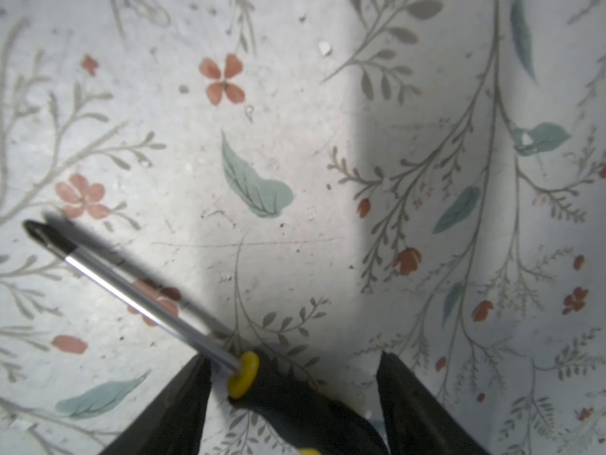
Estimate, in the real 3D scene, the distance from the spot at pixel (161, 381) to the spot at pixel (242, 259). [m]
About 0.054 metres.
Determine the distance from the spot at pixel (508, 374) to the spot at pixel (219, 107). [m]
Around 0.190 metres, point to point.
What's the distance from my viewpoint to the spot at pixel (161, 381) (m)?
Close to 0.094 metres.
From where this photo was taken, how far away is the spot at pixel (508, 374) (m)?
The depth is 0.146 metres.
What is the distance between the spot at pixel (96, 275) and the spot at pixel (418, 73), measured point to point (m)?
Best guess: 0.116 metres.
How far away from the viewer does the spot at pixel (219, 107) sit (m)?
About 0.070 metres from the camera.
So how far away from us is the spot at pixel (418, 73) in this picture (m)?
0.081 metres.
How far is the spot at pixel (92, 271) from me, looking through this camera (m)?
Depth: 0.075 metres.
